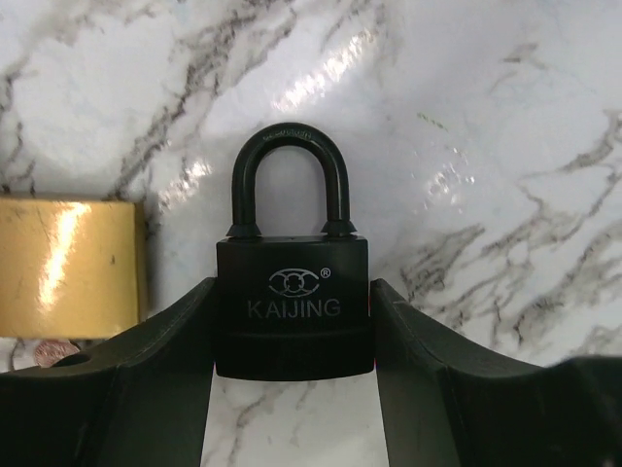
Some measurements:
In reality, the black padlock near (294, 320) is 2 inches wide.
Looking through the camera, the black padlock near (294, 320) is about 5 inches away.
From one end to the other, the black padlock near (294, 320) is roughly 3 inches.
